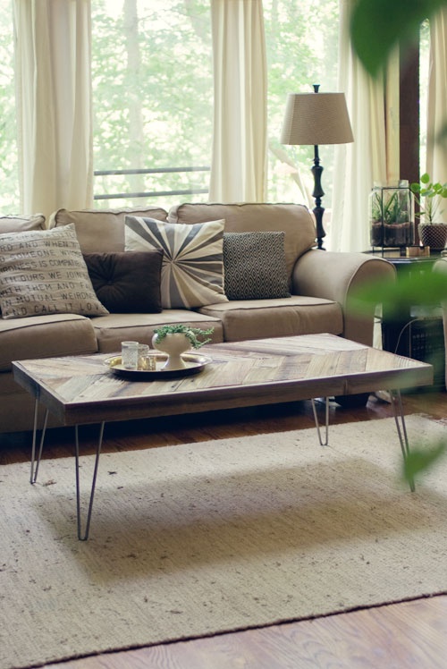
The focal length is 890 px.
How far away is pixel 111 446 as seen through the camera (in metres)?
3.41

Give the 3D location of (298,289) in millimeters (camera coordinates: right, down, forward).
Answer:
(363, -219, 4301)

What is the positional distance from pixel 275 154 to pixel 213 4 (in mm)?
908

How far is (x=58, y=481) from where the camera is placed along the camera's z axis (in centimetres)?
299

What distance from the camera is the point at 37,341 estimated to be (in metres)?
3.37

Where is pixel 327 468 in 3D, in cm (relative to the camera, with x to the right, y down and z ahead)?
(36, 46, 306)

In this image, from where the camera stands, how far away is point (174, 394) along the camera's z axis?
2.52 meters

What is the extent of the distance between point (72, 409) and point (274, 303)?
5.58 feet

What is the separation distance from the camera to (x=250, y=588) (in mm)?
2166

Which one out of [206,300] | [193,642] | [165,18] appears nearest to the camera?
[193,642]

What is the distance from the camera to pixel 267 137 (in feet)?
16.8

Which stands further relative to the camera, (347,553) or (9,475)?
(9,475)

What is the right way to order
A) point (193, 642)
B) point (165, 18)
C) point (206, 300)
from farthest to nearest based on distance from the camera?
point (165, 18) → point (206, 300) → point (193, 642)

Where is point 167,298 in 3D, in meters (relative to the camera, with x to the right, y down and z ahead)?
(-0.25, -0.16, 4.02)

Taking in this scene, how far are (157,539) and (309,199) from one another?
10.6ft

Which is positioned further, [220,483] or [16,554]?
[220,483]

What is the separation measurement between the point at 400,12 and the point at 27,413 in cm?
323

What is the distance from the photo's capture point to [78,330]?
11.3ft

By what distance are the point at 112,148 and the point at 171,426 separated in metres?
1.88

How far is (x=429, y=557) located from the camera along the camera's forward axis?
7.61ft

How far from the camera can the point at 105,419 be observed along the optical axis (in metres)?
2.43

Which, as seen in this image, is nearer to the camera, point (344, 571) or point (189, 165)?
point (344, 571)

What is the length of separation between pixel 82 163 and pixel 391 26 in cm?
456
